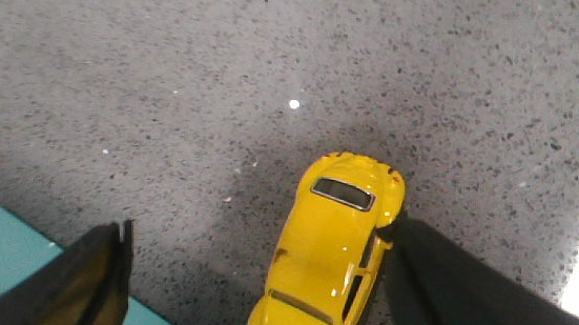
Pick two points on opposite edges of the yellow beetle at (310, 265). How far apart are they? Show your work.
True size ≈ 4.3 cm
Opposite edges: (275, 252), (371, 288)
Apparent size = √((371 - 275)² + (288 - 252)²) = 103 px
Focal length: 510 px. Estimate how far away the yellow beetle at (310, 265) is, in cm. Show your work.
Distance = focal length · true size / apparent size = 510 · 4.3 / 103 = 21.3 cm
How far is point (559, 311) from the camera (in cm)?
7.4
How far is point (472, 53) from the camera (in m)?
0.24
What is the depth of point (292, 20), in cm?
28.3
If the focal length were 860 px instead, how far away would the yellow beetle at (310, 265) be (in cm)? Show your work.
Distance = focal length · true size / apparent size = 860 · 4.3 / 103 = 35.9 cm
